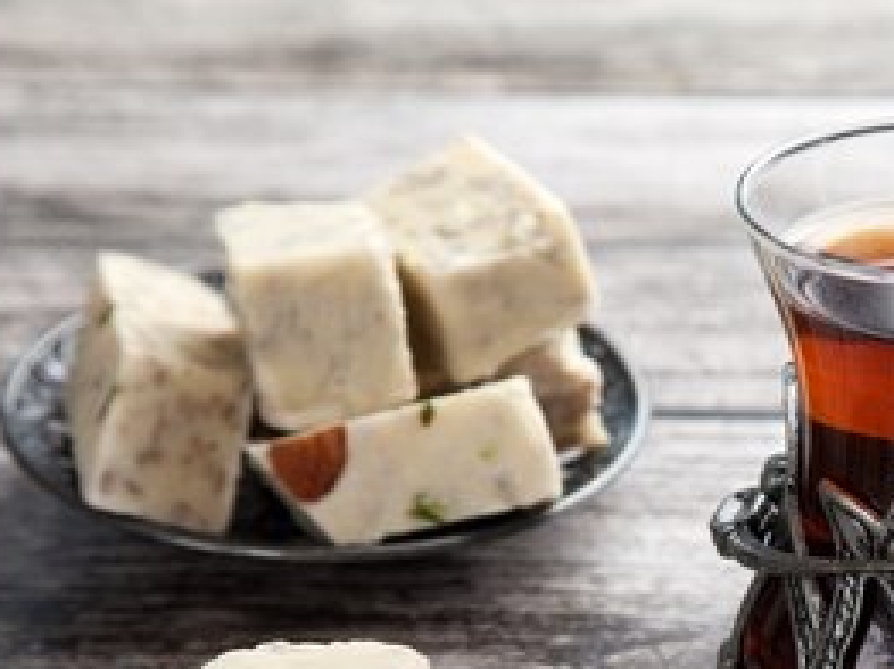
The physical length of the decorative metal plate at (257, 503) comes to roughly 4.2 inches.
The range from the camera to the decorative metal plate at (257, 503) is 29.9 inches.
